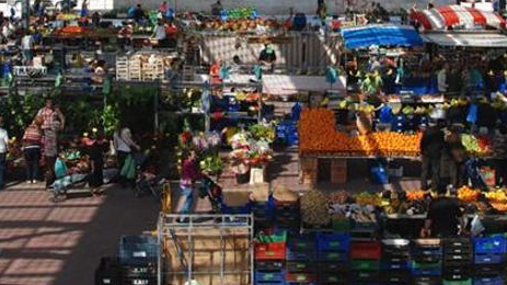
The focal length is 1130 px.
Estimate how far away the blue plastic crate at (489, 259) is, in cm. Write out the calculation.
Endpoints: (473, 259), (504, 259)
Actual size ≈ 34.3 cm
Apparent size = 504 - 473 = 31 px
Depth = focal length × actual size / apparent size = 1130 × 34.3 / 31 = 1250.3 cm
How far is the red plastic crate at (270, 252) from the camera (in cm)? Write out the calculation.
Endpoints: (254, 251), (286, 250)
Actual size ≈ 35.7 cm
Apparent size = √((286 - 254)² + (251 - 250)²) = 32 px
Depth = focal length × actual size / apparent size = 1130 × 35.7 / 32 = 1260.7 cm
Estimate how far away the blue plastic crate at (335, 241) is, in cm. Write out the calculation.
Endpoints: (316, 241), (349, 242)
Actual size ≈ 37.1 cm
Apparent size = √((349 - 316)² + (242 - 241)²) = 33 px
Depth = focal length × actual size / apparent size = 1130 × 37.1 / 33 = 1270.4 cm
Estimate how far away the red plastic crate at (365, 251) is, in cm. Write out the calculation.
Endpoints: (349, 250), (381, 250)
Actual size ≈ 35.1 cm
Apparent size = 381 - 349 = 32 px
Depth = focal length × actual size / apparent size = 1130 × 35.1 / 32 = 1239.5 cm
